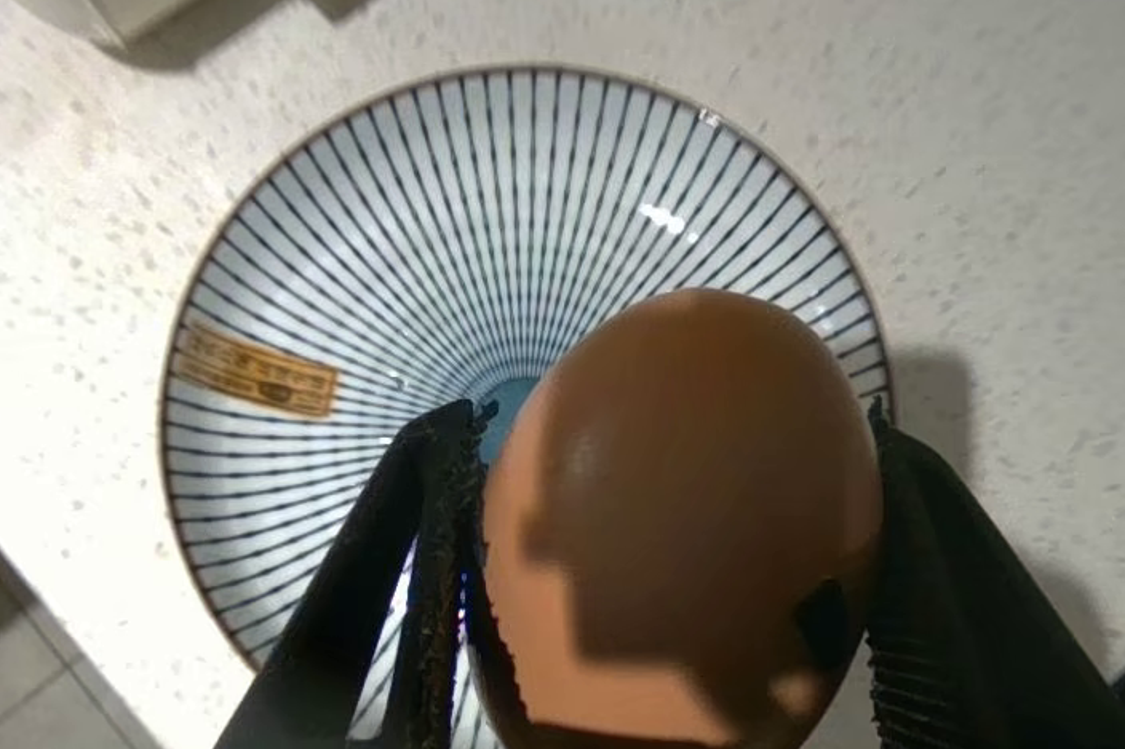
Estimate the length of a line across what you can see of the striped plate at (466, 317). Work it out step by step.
Real size: about 17.1 cm
Opposite edges: (164, 447), (791, 178)
Size in pixels = sqrt((791 - 164)^2 + (447 - 178)^2) = 682 px
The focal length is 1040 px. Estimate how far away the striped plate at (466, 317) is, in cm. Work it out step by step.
Depth = focal length * real size / size in pixels = 1040 * 17.1 / 682 = 26.1 cm
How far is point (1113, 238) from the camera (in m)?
0.296
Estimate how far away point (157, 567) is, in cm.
28.0
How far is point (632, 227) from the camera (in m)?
0.275
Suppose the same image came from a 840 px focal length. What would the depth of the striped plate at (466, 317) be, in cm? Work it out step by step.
Depth = focal length * real size / size in pixels = 840 * 17.1 / 682 = 21.1 cm
